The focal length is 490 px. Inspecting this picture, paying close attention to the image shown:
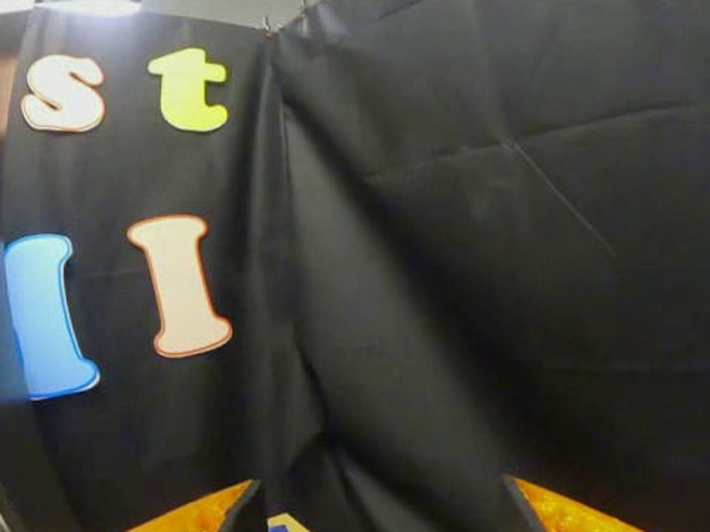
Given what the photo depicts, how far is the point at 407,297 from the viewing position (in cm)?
83.4

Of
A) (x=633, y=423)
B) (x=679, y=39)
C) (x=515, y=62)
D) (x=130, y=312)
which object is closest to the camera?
(x=679, y=39)

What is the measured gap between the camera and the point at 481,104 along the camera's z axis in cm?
68.3

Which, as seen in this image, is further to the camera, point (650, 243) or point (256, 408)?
point (256, 408)

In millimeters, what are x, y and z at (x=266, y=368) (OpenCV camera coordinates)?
(-193, 251, 982)

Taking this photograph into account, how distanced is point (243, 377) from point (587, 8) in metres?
0.990

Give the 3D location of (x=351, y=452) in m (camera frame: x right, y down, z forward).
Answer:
(-0.012, 0.458, 0.943)

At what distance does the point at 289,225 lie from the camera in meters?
1.042

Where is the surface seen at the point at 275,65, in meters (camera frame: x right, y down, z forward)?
(-0.218, -0.614, 1.153)

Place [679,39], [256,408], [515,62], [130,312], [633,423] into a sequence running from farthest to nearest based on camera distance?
[256,408] → [130,312] → [515,62] → [633,423] → [679,39]

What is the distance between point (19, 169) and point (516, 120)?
881 millimetres

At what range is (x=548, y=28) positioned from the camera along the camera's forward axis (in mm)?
583

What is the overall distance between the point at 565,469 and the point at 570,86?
655mm

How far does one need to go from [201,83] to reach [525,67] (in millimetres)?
779

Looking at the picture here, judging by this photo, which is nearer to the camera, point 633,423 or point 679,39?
point 679,39

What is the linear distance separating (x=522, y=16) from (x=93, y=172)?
2.757ft

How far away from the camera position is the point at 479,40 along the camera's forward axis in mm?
672

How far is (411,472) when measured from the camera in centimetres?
81.6

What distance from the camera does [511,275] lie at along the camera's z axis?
2.203 feet

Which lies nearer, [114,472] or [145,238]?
[114,472]

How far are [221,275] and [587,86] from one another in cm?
79.1

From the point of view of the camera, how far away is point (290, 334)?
1.008 meters

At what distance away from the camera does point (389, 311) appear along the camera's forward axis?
2.802 ft
